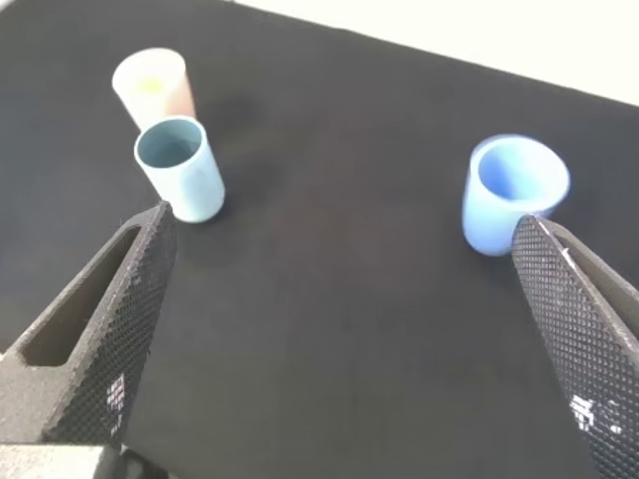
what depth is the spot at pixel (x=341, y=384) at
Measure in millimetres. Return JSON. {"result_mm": 418}
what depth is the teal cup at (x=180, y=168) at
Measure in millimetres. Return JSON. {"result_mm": 433}
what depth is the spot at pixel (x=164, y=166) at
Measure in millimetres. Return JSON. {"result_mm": 493}
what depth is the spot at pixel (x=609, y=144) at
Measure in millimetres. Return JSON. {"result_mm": 543}
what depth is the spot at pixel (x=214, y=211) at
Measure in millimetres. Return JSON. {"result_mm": 519}
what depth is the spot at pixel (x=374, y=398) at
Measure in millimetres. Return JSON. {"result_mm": 410}
